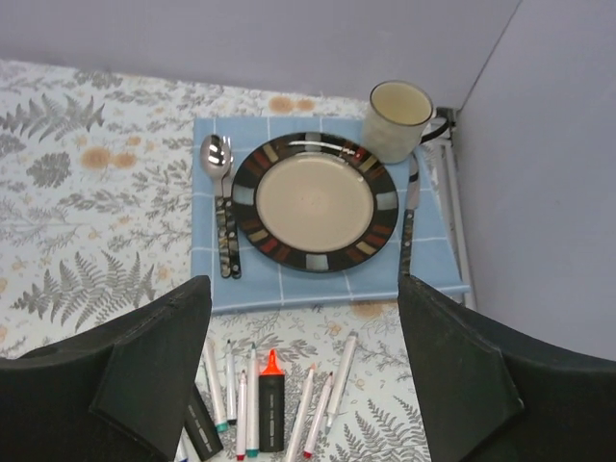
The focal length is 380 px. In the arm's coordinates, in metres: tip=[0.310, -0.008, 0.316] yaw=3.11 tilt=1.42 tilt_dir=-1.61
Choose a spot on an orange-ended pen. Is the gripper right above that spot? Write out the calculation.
Orange-ended pen: at (272, 377)
Spot straight below the gripper: (283, 395)
Offset right in the picture ≈ -0.011 m
Offset up in the picture ≈ 0.016 m
Picture right, in the arm's axes = (cos(yaw), sin(yaw)) = (cos(3.11), sin(3.11)) = (-1.000, 0.032)
Picture up, in the arm's axes = (-sin(yaw), cos(yaw)) = (-0.032, -1.000)
Move = offset right × picture right + offset up × picture up = -0.011 × (-1.000, 0.032) + 0.016 × (-0.032, -1.000) = (0.010, -0.016) m
Goal = tip + move = (0.310, -0.008) + (0.010, -0.016) = (0.320, -0.024) m
Distance to move = √(0.010² + (-0.016)²) = 0.019 m
Lined up (within 0.02 m)? 0.019 < 0.02, so yes
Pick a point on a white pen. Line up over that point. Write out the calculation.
White pen: at (341, 375)
Spot straight below the gripper: (283, 395)
Offset right in the picture ≈ 0.063 m
Offset up in the picture ≈ 0.021 m
Picture right, in the arm's axes = (cos(yaw), sin(yaw)) = (cos(3.11), sin(3.11)) = (-1.000, 0.032)
Picture up, in the arm's axes = (-sin(yaw), cos(yaw)) = (-0.032, -1.000)
Move = offset right × picture right + offset up × picture up = 0.063 × (-1.000, 0.032) + 0.021 × (-0.032, -1.000) = (-0.064, -0.019) m
Goal = tip + move = (0.310, -0.008) + (-0.064, -0.019) = (0.246, -0.027) m
Distance to move = √((-0.064)² + (-0.019)²) = 0.067 m
Lined up before moving (within 0.02 m)? 0.067 ≥ 0.02, so no
